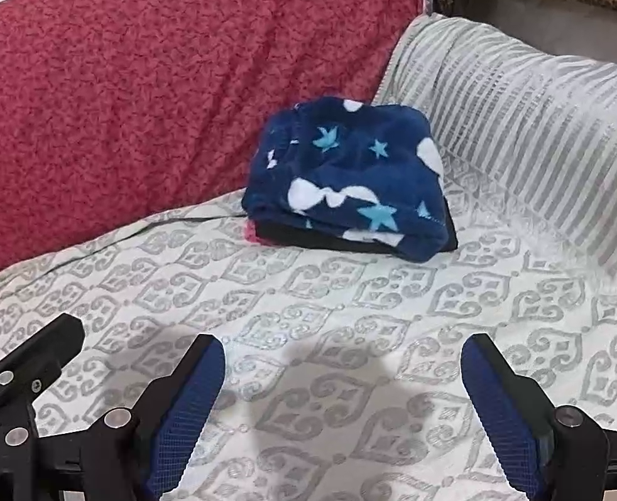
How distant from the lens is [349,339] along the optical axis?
0.41 metres

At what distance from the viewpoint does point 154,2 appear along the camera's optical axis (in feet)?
1.57

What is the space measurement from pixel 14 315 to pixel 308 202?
0.51 metres

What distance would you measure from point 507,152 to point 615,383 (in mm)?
358

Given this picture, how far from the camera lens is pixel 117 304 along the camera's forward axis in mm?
488

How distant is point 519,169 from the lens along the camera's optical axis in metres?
0.49

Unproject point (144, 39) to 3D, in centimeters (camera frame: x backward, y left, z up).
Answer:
(-49.8, 26.3, 32.2)

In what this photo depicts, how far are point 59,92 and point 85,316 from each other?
0.34 metres

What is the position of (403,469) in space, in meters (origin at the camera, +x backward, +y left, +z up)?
(-0.285, -0.076, -0.189)

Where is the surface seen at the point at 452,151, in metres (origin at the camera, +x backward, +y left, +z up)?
(-0.593, -0.236, 0.163)

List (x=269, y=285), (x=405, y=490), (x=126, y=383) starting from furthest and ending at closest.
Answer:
(x=269, y=285) → (x=126, y=383) → (x=405, y=490)

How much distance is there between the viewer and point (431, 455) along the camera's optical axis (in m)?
0.29

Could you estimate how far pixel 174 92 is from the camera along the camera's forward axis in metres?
0.55

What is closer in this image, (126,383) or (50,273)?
(126,383)

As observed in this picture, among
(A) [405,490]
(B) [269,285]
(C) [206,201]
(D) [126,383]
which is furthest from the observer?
(C) [206,201]

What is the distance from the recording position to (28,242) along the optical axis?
0.55m

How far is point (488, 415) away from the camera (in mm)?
91

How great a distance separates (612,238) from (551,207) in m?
0.10

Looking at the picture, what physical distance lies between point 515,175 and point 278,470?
490mm

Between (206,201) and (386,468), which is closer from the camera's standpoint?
(386,468)

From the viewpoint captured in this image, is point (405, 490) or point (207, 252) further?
point (207, 252)

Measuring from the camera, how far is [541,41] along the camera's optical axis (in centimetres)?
64.9

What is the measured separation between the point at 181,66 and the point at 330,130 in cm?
26.3
